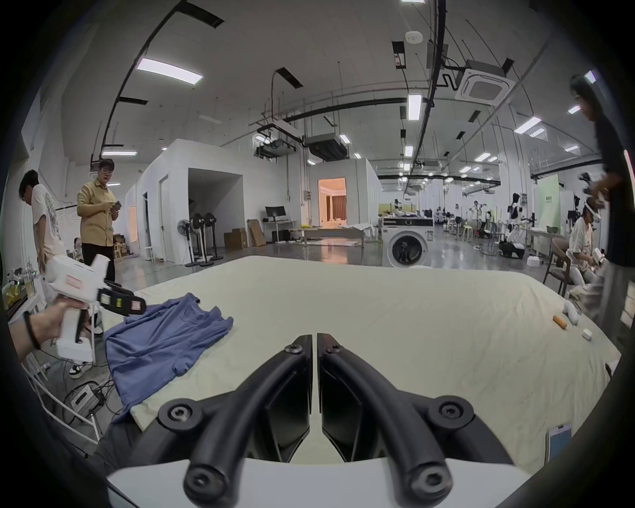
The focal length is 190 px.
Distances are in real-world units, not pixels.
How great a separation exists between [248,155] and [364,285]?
6.271m

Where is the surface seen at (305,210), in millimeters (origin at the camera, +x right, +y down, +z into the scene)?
(-483, -1728, 7254)

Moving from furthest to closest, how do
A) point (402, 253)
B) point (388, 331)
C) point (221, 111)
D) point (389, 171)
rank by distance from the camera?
point (389, 171)
point (221, 111)
point (402, 253)
point (388, 331)

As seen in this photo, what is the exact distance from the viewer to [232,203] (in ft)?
18.484

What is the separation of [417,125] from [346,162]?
4.143m

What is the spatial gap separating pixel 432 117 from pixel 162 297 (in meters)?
9.485

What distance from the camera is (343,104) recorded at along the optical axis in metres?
3.801

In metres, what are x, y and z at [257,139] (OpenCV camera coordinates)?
(-2.788, -5.354, 7.422)

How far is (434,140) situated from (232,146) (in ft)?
33.723

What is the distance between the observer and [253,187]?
576.2 cm

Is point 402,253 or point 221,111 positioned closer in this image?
point 402,253

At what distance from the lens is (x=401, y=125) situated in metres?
6.858

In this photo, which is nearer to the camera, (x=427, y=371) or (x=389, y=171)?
(x=427, y=371)

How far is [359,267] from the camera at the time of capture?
1.069m

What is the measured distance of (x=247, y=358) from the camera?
36.8 cm

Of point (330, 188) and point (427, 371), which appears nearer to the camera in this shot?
point (427, 371)

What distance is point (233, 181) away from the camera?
5.457 meters

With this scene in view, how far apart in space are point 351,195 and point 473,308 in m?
6.907

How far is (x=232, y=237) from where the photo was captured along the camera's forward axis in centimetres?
562.3

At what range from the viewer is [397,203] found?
273.53 inches

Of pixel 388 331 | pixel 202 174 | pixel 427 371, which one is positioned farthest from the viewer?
pixel 202 174

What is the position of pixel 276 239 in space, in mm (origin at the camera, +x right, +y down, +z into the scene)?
(-1394, -496, 6323)

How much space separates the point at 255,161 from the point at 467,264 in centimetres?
667.3
